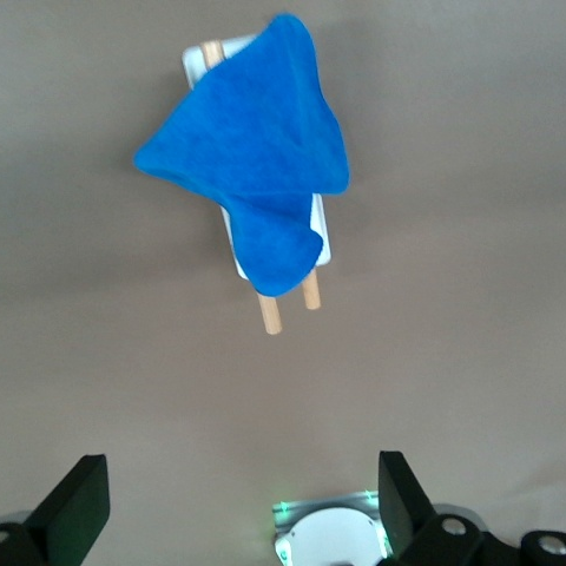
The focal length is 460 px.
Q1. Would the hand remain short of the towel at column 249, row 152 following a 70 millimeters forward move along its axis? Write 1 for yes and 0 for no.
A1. 1

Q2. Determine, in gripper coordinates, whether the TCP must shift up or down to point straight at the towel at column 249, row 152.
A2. up

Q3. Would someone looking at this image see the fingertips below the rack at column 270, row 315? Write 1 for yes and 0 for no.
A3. 1

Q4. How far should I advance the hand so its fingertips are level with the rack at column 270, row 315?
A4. 24.7 centimeters

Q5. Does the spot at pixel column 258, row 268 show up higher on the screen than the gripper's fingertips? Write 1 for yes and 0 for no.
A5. 1

